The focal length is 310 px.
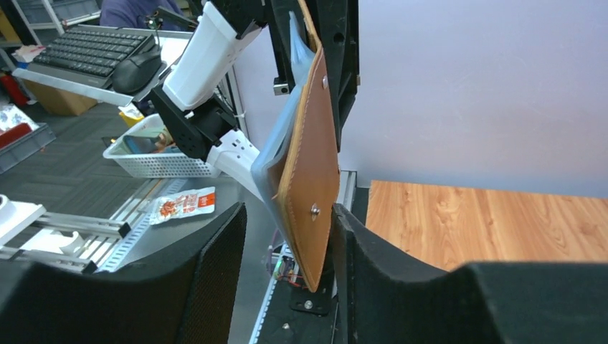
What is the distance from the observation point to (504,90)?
2.048ft

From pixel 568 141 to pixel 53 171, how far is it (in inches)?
130.36

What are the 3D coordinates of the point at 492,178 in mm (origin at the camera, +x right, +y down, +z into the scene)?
(462, 19, 741)

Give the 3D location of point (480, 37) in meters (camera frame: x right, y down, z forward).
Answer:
(0.339, -0.252, 0.580)

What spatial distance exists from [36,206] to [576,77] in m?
1.233

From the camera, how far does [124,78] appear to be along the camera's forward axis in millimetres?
500

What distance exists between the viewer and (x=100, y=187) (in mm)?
2334

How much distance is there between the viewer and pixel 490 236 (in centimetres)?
61.6

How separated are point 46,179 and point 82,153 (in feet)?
1.292

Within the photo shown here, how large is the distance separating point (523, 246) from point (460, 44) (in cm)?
40.9

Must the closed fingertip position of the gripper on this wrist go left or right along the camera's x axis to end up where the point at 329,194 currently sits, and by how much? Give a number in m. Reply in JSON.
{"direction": "right", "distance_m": 0.022}

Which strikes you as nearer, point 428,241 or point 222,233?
point 222,233

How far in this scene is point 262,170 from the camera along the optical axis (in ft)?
0.370

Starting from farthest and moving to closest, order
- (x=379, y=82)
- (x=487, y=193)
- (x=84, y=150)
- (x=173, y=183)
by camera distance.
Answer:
(x=84, y=150)
(x=173, y=183)
(x=487, y=193)
(x=379, y=82)

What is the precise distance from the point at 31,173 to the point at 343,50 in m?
3.333

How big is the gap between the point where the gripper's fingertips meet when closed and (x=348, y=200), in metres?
0.610

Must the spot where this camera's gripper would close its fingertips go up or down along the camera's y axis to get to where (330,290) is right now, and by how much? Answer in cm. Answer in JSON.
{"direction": "down", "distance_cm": 19.5}

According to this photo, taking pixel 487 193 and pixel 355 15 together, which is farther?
pixel 487 193

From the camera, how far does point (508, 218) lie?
0.650m

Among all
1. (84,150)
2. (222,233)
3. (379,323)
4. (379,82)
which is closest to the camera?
(379,323)

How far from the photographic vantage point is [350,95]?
26.5 centimetres

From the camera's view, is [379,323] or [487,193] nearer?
[379,323]

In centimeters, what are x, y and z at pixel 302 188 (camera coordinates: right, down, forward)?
(0.1, 0.7, 12.8)

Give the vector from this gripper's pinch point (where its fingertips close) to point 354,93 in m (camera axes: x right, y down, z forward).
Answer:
(0.052, -0.086, 0.119)

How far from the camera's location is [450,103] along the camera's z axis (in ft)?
2.182

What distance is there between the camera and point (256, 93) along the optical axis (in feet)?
2.464

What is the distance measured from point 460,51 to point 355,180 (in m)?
0.381
